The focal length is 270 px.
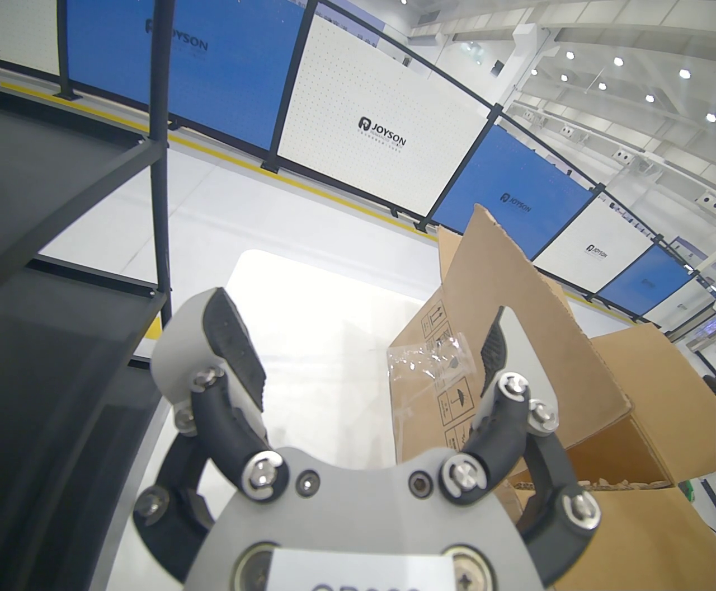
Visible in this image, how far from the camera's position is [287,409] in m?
0.321

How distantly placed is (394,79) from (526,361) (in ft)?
7.643

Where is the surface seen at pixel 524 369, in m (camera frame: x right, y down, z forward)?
(0.056, 0.026, 0.093)

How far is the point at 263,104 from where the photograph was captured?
187.3 centimetres

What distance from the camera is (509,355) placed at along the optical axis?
0.096 m

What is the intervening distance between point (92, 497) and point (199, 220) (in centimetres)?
131.2

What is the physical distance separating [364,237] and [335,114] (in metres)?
0.939

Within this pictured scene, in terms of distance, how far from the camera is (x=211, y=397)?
0.077 metres

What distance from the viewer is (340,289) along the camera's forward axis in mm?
517

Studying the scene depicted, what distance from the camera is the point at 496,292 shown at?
0.778 feet

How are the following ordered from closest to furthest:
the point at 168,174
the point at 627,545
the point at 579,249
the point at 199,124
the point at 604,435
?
the point at 627,545
the point at 604,435
the point at 168,174
the point at 199,124
the point at 579,249

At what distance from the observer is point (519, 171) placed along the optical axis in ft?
7.840

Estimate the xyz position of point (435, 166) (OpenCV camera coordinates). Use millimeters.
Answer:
(613, -1125, 2304)

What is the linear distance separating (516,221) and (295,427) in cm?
312.4

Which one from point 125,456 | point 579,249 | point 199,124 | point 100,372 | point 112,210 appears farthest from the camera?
point 579,249

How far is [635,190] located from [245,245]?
18.641ft

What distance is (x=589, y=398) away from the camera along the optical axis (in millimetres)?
137

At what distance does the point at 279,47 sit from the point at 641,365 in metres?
2.351

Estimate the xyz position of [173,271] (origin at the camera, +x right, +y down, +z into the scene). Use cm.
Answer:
(-83.5, -10.5, 113.2)

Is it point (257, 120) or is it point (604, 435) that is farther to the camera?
point (257, 120)

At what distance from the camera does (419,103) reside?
6.389 feet

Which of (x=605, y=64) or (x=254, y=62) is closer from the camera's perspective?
(x=254, y=62)

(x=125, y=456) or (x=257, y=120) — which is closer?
(x=125, y=456)
